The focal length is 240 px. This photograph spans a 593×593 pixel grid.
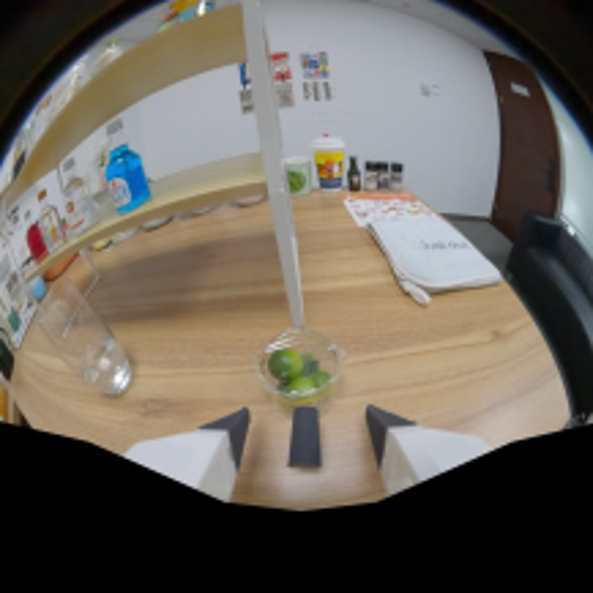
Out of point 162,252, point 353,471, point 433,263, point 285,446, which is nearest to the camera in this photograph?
point 353,471

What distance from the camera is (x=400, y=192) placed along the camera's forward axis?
0.56 metres

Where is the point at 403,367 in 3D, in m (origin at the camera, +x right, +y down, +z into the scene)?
(0.102, 0.069, 0.207)

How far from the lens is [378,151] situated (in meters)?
1.63

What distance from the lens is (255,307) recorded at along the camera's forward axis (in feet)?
0.95

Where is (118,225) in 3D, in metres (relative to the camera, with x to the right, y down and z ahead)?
(-0.158, -0.063, 0.161)

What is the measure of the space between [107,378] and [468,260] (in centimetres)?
49.4

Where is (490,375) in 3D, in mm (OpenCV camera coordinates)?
(202, 83, 175)

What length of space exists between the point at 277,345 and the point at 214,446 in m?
0.10

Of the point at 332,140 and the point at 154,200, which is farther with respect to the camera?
the point at 332,140

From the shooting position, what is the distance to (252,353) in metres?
0.24

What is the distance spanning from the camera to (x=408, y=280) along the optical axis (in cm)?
27.4

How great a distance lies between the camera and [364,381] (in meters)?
0.20

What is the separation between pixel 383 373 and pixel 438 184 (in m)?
2.33

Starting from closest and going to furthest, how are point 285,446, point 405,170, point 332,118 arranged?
point 285,446 < point 332,118 < point 405,170

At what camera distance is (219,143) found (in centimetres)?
155.6

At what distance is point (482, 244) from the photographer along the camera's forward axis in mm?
1634

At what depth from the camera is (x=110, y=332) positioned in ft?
0.66

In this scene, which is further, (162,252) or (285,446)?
(162,252)

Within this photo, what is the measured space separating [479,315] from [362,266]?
18.0 centimetres

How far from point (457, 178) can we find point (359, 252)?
2.30 metres

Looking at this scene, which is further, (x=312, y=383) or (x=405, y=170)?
(x=405, y=170)

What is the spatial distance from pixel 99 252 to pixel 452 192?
2679 mm
